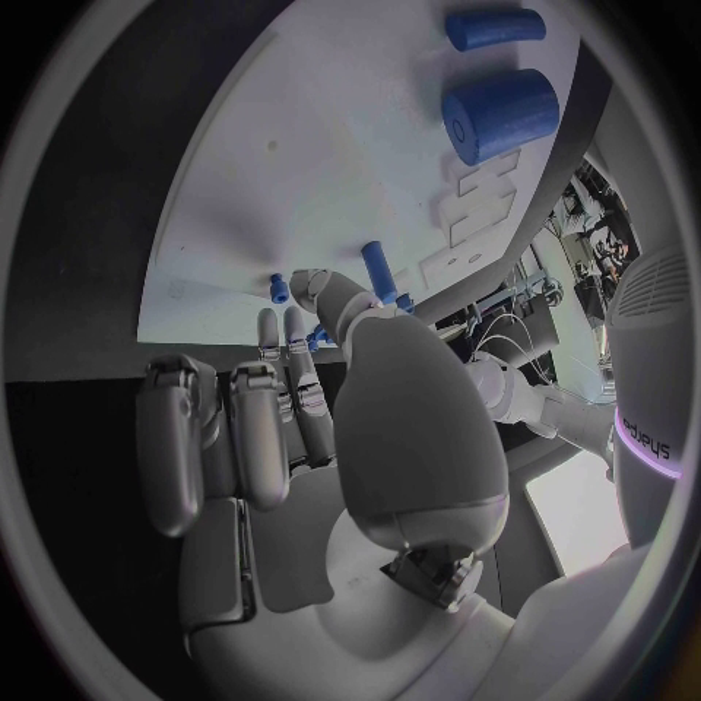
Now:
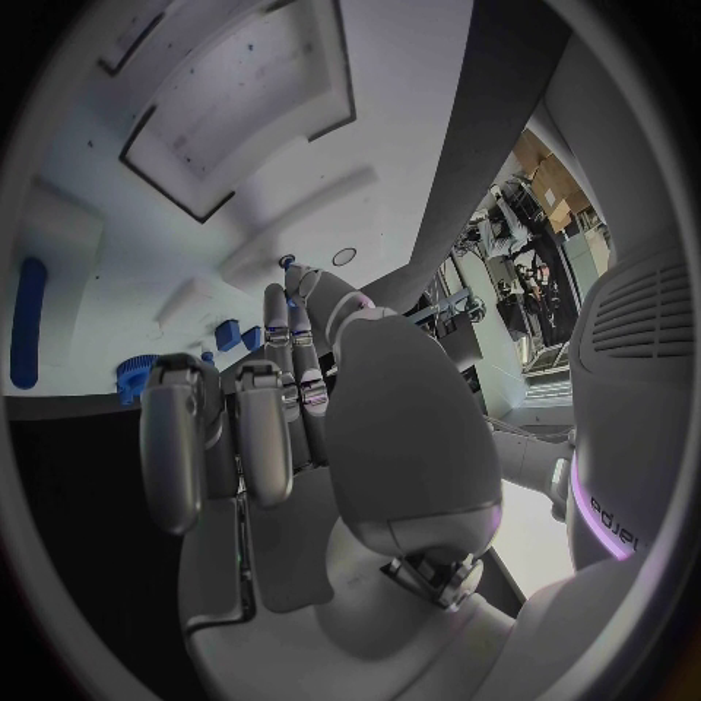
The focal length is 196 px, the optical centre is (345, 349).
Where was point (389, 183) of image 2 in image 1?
[503, 221]
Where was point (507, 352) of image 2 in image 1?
[585, 340]
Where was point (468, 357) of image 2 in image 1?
[544, 341]
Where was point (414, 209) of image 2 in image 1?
[511, 229]
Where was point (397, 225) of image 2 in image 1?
[502, 238]
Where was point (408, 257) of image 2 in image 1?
[502, 253]
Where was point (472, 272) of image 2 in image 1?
[548, 251]
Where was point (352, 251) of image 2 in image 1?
[478, 254]
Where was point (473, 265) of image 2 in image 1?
[549, 243]
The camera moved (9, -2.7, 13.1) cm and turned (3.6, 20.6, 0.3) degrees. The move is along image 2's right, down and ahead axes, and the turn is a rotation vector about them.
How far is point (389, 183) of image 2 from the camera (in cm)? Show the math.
Match in image 1: (503, 221)
Lens distortion: too large to triangulate
Depth by eye ≈ 11.0 cm
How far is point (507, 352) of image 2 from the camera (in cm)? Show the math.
Match in image 1: (585, 340)
Lens distortion: too large to triangulate
Depth by eye ≈ 267.1 cm
